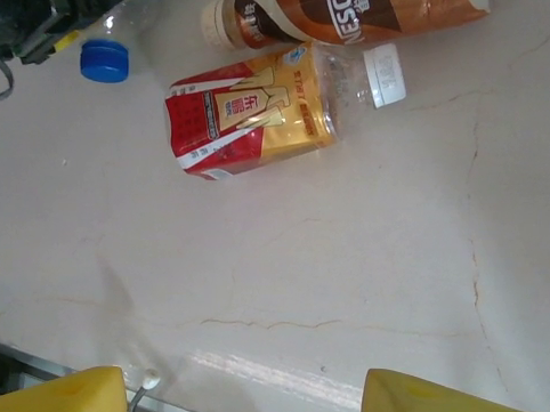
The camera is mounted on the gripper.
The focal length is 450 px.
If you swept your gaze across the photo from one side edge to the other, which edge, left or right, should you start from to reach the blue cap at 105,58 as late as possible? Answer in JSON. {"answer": "right"}
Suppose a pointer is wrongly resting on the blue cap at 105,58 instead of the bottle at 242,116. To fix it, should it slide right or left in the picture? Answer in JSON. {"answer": "right"}
